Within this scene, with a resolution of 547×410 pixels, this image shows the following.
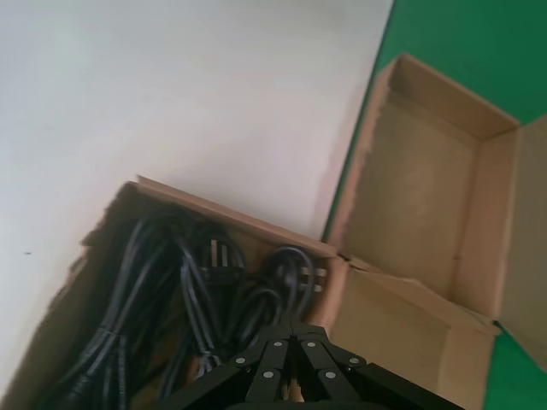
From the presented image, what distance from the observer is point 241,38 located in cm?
36.4

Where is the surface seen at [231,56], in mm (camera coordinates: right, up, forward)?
(-47, 160, 356)

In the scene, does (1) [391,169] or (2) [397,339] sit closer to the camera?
(2) [397,339]

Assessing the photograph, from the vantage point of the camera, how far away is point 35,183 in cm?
27.7

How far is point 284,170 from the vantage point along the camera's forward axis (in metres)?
0.35

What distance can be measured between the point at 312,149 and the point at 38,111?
0.853 ft

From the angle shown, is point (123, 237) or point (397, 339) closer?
point (123, 237)

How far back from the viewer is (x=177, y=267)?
0.28 m

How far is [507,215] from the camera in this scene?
14.56 inches

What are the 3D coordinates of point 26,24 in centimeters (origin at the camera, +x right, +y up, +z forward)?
(-22.3, 16.4, 29.6)

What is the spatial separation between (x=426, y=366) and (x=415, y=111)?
0.30 metres

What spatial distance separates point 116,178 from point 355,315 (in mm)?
248

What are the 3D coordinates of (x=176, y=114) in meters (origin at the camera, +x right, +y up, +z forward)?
(-0.096, 0.091, 0.326)

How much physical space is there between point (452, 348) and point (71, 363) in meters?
0.37

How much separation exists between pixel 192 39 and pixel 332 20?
0.582 feet

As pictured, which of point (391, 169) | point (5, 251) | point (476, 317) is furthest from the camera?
point (391, 169)

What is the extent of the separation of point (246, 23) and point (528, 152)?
0.37 m

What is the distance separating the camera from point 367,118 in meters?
0.37

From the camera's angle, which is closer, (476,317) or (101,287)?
(101,287)

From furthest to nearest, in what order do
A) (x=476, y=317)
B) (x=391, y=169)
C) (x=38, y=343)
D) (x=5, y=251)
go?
1. (x=391, y=169)
2. (x=476, y=317)
3. (x=5, y=251)
4. (x=38, y=343)

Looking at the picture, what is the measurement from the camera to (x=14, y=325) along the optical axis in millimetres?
254

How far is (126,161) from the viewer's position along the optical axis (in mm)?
303

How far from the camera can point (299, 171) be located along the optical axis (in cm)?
35.7
